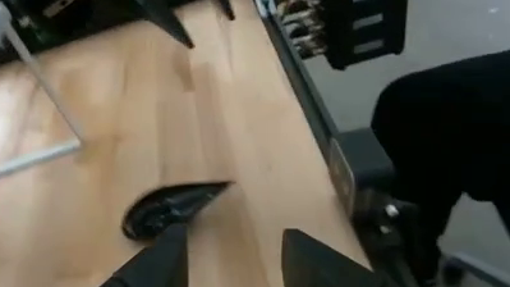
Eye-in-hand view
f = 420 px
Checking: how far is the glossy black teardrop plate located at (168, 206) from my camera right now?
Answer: 12.9 inches
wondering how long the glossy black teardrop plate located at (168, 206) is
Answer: 3.7 inches
